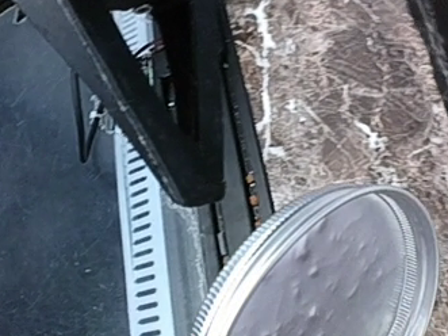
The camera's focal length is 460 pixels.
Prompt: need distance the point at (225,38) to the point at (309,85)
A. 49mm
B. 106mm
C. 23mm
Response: B.

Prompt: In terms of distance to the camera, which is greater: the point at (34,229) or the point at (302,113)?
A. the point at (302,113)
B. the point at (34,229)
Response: B.

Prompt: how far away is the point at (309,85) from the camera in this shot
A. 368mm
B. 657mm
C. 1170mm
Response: A.

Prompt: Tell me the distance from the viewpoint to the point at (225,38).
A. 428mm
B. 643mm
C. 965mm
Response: A.

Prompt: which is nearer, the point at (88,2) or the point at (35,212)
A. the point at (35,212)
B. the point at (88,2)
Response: B.

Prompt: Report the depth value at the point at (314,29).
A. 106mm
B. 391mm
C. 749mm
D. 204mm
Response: B.

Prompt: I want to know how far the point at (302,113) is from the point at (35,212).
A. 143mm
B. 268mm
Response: B.

